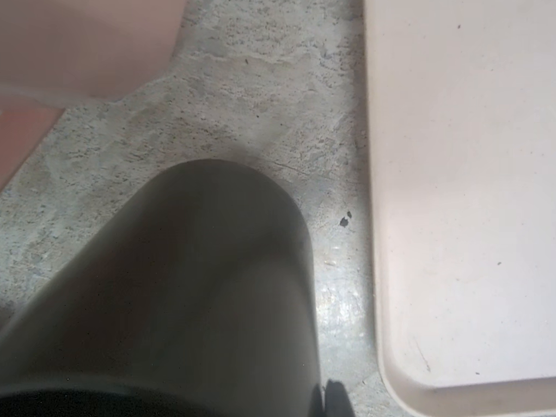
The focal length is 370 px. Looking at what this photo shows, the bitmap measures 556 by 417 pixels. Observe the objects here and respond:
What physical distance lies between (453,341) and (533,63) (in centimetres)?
12.2

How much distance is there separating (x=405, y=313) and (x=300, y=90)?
0.353 feet

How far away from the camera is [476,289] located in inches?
6.51

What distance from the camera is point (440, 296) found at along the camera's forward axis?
16.7 centimetres

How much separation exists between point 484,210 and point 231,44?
13.0cm

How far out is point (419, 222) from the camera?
16.0 centimetres

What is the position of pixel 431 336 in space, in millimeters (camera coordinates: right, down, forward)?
(74, 57, 172)

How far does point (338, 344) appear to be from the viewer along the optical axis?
7.03 inches

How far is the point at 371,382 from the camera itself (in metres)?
0.182

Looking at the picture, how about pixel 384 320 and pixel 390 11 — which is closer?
pixel 390 11

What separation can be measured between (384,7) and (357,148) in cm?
5.5

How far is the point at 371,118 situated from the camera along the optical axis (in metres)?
0.150

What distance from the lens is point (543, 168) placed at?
5.97 inches

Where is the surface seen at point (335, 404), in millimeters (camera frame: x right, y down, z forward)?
(13, 42, 85)

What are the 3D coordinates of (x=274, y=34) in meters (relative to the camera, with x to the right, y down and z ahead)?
(-0.001, -0.068, 0.151)

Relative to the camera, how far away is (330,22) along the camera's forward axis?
14.8cm

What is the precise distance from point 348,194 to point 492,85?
0.075 metres

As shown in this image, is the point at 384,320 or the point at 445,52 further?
the point at 384,320

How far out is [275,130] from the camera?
6.27 inches

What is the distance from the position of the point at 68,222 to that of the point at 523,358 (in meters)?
0.223
